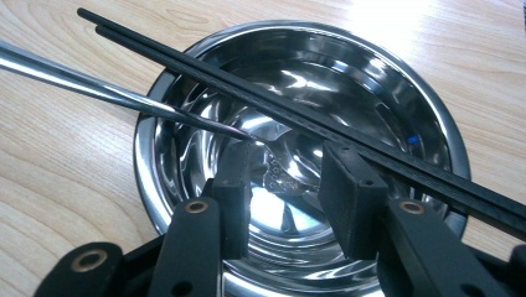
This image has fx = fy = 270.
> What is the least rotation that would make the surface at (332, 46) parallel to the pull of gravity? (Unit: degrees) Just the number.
25
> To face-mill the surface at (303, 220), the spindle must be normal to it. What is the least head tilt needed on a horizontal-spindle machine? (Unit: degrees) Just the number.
87
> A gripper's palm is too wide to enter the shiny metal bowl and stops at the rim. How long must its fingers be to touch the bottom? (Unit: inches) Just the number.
1.7
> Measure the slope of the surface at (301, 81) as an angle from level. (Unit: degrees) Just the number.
41
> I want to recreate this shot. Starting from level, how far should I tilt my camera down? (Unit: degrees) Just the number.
61
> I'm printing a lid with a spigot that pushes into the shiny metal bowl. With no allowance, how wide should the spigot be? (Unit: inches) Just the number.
4.8
